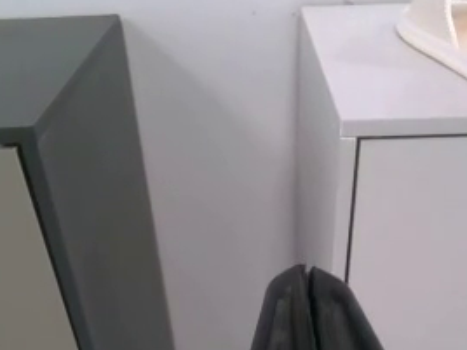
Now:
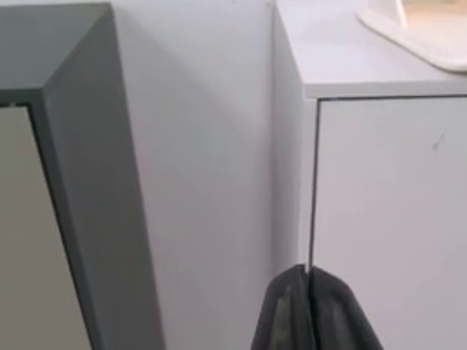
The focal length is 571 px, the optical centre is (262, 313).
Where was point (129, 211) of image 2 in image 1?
[140, 240]
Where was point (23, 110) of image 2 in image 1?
[12, 151]
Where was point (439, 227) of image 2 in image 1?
out of view
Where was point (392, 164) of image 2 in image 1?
[442, 210]
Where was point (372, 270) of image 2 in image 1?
[413, 325]
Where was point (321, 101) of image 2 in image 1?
[361, 140]
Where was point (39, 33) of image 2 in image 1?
[38, 52]
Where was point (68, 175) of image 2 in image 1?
[68, 219]
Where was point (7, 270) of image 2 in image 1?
[1, 324]
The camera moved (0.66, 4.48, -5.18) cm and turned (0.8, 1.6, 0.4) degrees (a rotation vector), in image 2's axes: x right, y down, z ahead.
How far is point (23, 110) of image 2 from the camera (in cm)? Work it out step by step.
Same point in image 1: (12, 151)
Lens distortion: small
Corrected for the turn = (12, 151) rotated by (-0.8, -1.6, -0.4) degrees = (-7, 159)
Disparity in y = 159 − 110 = 49 px
Pixels from centre = 159 − 313 = -154 px
Depth = (focal length × move down − pixels from centre × move ahead) / disparity = (571 × 4.48 − (-154) × (-5.18)) / 49 = (2558.08 − 797.72) / 49 = 1760.36 / 49 = 35.9 cm
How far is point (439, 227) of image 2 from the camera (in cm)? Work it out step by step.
Same point in image 1: out of view, so can't triangulate
Depth ≈ 41.6 cm
